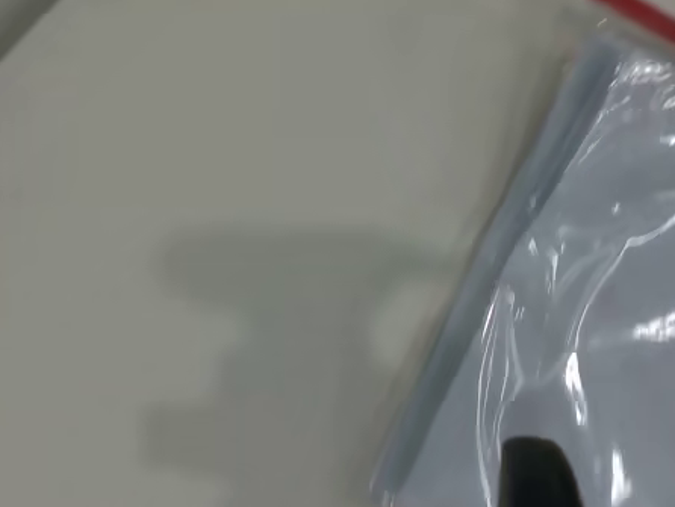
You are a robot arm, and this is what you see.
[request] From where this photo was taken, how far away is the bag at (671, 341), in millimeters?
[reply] It's about 394 millimeters away.
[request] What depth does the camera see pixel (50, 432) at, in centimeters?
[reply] Depth: 38.6 centimeters.
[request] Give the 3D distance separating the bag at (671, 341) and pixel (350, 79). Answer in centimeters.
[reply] Looks like 17.8 centimeters.
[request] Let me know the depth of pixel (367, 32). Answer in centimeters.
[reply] Depth: 40.2 centimeters.
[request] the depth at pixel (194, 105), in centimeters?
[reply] Close to 39.8 centimeters.
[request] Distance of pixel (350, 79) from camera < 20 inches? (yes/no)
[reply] yes
